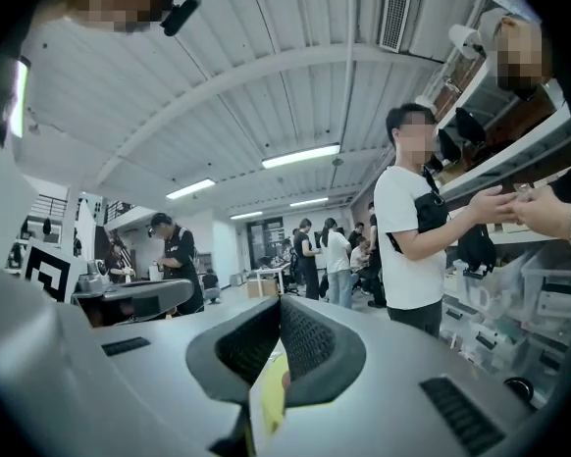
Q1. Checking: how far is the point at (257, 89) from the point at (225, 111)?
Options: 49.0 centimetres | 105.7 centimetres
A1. 49.0 centimetres

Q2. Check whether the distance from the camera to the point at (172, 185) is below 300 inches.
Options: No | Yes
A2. Yes

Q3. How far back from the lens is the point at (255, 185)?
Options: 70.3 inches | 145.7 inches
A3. 145.7 inches

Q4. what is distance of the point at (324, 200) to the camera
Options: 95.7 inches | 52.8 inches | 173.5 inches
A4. 173.5 inches

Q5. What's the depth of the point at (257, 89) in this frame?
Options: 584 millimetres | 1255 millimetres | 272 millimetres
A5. 1255 millimetres

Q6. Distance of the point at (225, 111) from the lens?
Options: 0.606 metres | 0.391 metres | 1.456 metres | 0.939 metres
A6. 1.456 metres

